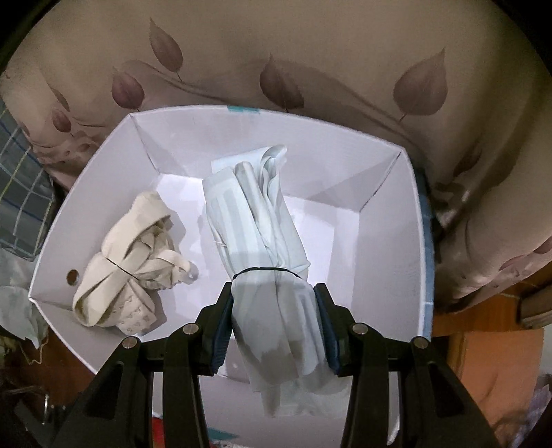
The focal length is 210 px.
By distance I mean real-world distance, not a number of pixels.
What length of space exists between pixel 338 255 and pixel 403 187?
0.11 meters

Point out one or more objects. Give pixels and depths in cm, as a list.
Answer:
- cream bra [135, 262]: 17.0 cm
- open white box [390, 241]: 17.0 cm

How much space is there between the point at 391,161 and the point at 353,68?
10.3 centimetres

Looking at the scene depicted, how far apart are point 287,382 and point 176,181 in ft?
0.92

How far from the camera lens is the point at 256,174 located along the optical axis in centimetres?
12.4

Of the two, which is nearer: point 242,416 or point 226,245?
point 226,245

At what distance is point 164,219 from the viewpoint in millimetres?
198

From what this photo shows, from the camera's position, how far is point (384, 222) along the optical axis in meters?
0.19

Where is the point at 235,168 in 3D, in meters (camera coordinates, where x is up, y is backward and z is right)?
(0.040, -0.124, -0.024)

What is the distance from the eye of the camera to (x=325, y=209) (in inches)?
10.37

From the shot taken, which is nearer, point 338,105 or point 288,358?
point 288,358

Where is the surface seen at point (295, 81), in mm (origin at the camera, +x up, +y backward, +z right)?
(172, -194, 24)

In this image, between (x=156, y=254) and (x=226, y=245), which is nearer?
(x=226, y=245)

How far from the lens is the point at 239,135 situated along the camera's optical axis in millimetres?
198

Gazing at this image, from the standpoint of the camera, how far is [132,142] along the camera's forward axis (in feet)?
0.64

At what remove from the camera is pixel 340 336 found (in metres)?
0.07

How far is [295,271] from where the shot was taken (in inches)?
4.14

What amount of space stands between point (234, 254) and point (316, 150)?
14.5 centimetres
